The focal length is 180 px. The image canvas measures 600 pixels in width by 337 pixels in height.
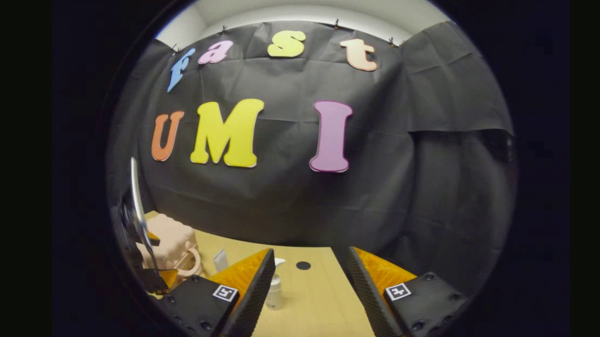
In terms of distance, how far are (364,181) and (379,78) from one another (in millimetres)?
558

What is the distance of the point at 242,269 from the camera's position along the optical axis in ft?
0.311

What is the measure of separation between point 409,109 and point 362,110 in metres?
0.288

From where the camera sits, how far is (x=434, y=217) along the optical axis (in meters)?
0.567

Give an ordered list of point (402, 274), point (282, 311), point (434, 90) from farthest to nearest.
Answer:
point (434, 90), point (282, 311), point (402, 274)

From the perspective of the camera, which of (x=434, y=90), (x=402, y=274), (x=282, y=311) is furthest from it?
(x=434, y=90)

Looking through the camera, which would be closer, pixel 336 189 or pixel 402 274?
pixel 402 274

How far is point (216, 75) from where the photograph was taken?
0.668 metres

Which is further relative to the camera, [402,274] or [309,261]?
[309,261]

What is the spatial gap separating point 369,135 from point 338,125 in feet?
0.473

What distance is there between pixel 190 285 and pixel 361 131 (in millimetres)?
739

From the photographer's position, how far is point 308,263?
56.5 centimetres

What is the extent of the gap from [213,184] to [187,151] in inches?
9.02

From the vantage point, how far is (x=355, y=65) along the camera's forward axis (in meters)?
0.685

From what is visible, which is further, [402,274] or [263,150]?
[263,150]

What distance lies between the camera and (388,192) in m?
0.693

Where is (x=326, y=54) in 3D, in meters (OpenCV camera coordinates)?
(0.115, -0.618, 0.669)

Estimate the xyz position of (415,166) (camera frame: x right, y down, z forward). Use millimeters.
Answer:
(541, -29, 706)

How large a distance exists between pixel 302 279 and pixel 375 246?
42.7 centimetres

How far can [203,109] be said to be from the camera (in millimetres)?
673

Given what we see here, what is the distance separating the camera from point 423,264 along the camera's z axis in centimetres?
53.8

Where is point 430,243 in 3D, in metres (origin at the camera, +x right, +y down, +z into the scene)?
(0.568, 0.351, 0.543)

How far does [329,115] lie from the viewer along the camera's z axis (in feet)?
2.183
